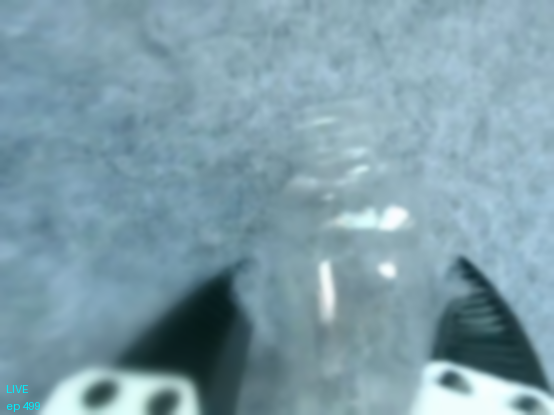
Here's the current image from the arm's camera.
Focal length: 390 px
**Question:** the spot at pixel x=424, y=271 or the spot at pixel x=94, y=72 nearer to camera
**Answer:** spot at pixel x=94, y=72

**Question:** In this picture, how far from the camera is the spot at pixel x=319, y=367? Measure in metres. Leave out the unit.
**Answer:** 0.117

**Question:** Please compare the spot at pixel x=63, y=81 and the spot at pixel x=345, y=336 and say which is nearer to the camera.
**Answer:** spot at pixel x=63, y=81

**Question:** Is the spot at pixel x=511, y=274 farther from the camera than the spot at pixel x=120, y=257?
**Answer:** Yep.

